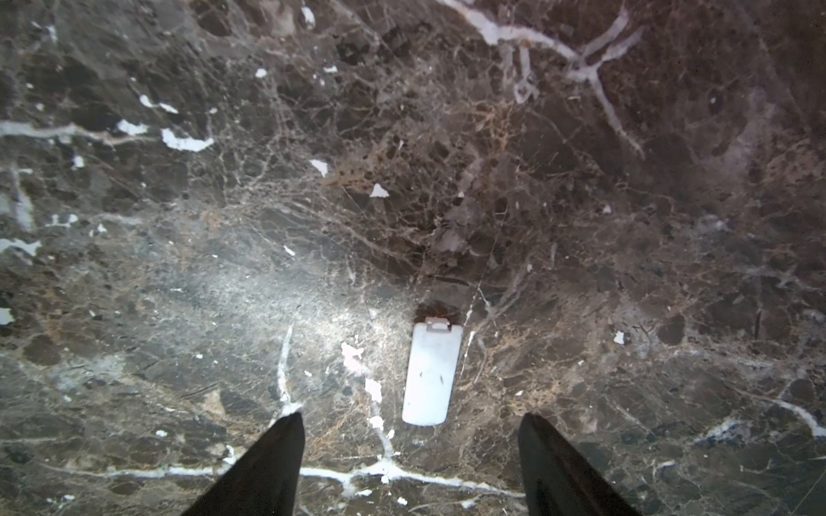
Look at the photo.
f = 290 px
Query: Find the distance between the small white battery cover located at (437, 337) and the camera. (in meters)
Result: Approx. 0.144 meters
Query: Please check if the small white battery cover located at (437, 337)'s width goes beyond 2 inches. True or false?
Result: False
